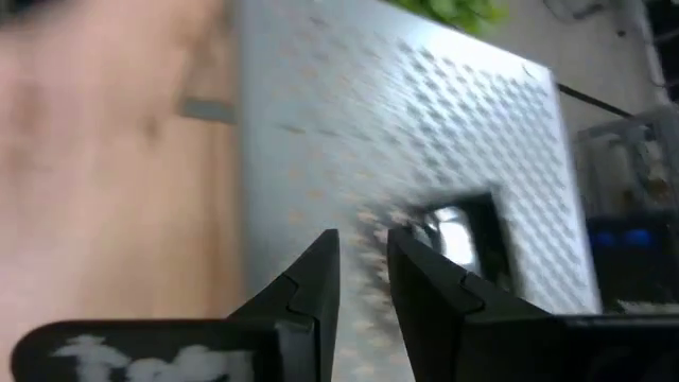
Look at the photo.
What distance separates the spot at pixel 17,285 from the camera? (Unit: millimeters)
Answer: 190 millimeters
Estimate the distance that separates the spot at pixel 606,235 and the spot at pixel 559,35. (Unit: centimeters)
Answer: 148.7 centimeters
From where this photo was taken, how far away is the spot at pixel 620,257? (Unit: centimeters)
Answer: 190.7 centimeters
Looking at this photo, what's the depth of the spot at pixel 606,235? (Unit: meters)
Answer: 1.975 meters
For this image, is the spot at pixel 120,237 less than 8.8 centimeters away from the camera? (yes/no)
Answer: no
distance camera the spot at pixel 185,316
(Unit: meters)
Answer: 0.232 meters
